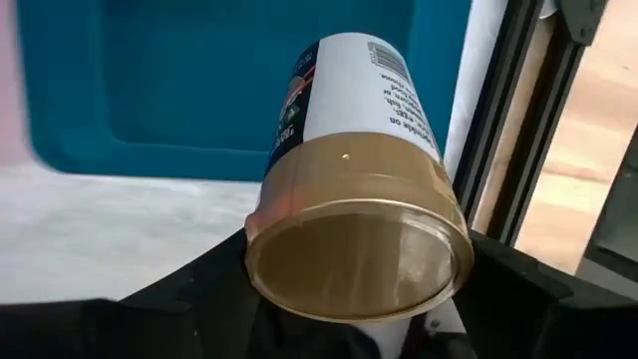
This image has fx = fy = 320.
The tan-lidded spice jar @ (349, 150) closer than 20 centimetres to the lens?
yes
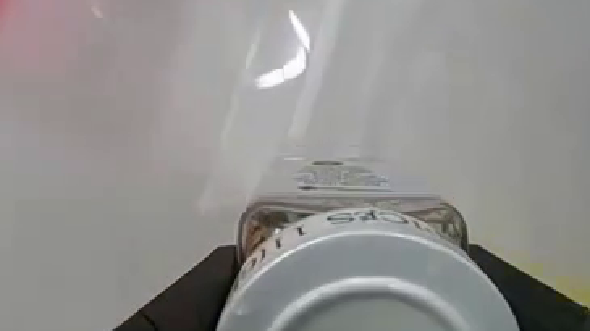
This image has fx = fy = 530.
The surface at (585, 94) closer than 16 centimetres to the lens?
no
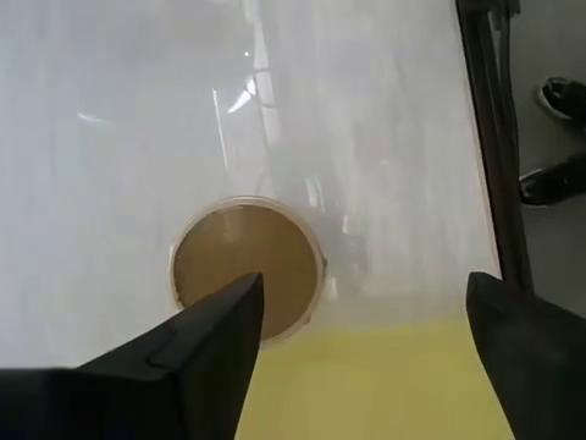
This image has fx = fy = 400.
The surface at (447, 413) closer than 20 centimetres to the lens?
no
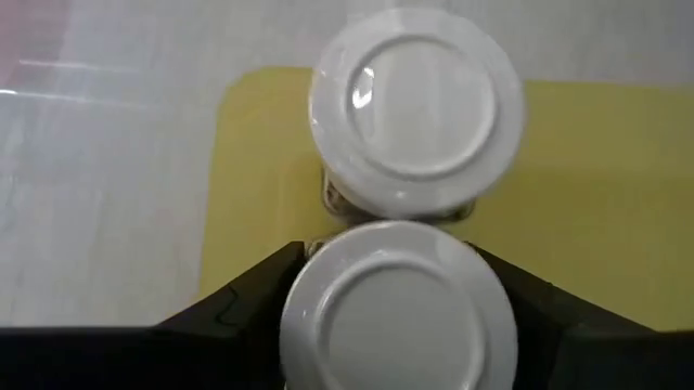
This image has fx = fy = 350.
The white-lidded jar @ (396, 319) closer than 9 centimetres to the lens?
yes
